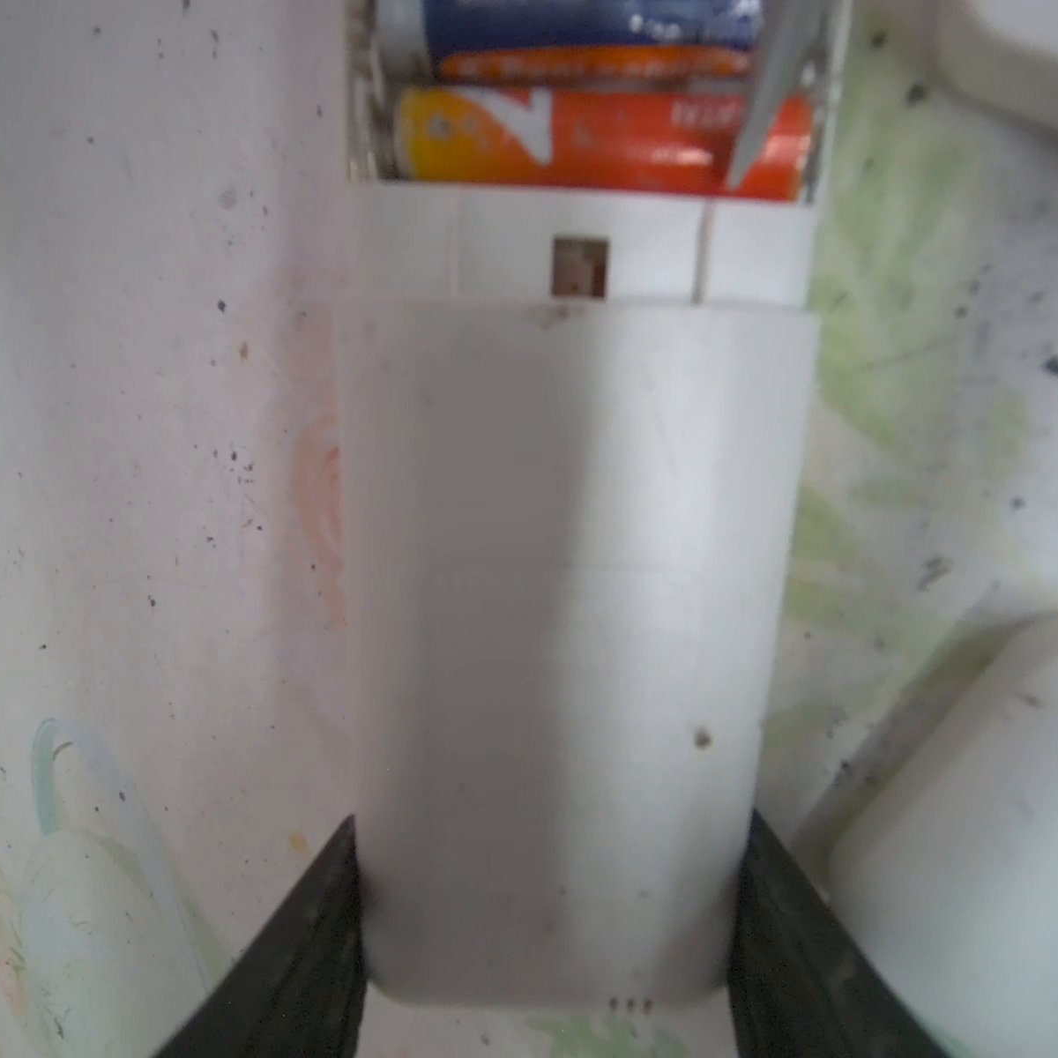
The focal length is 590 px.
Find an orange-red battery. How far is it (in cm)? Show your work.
Location: (538, 137)
Edges: (393, 134), (809, 149)
Apparent span = √((809 − 393)² + (149 − 134)²) = 416 px
True span ≈ 4.2 cm
Distance = focal length × true span / apparent span = 590 × 4.2 / 416 = 6.0 cm
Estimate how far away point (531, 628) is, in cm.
6.9
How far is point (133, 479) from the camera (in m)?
0.150
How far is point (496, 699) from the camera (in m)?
0.071
